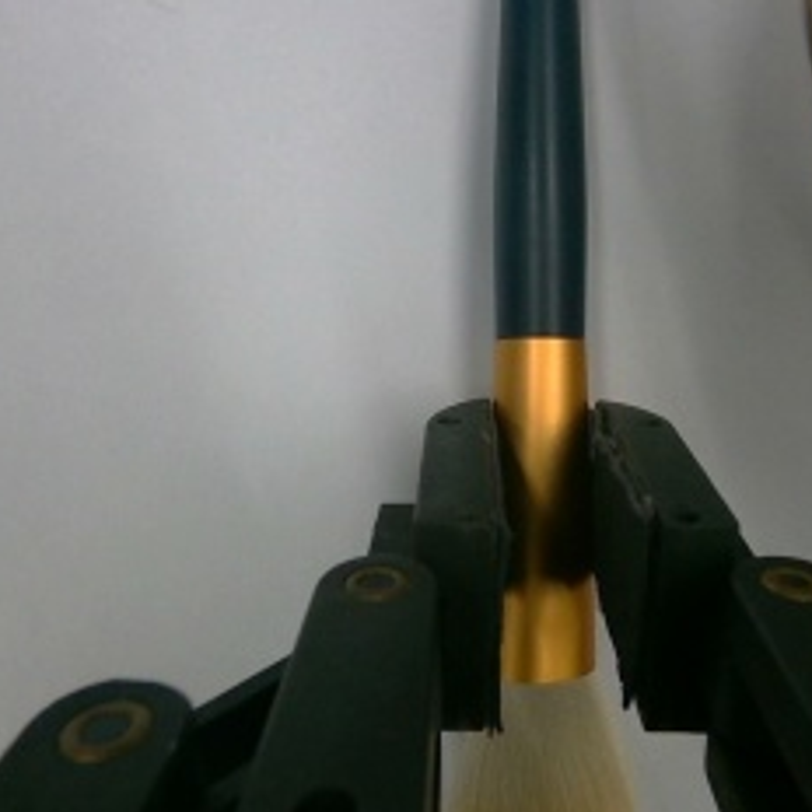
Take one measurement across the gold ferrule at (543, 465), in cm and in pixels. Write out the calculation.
Actual span ≈ 3.8 cm
Endpoints: (540, 340), (549, 679)
Span in the image = √((549 − 540)² + (679 − 340)²) = 339 px
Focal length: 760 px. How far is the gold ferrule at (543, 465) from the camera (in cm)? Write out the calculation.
Distance = focal length × actual span ÷ span in the image = 760 × 3.8 ÷ 339 = 8.5 cm
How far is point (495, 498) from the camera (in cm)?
7.0
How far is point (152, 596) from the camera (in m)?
0.110
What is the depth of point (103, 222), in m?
0.106
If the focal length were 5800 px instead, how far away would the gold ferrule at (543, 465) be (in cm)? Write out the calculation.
Distance = focal length × actual span ÷ span in the image = 5800 × 3.8 ÷ 339 = 65.0 cm
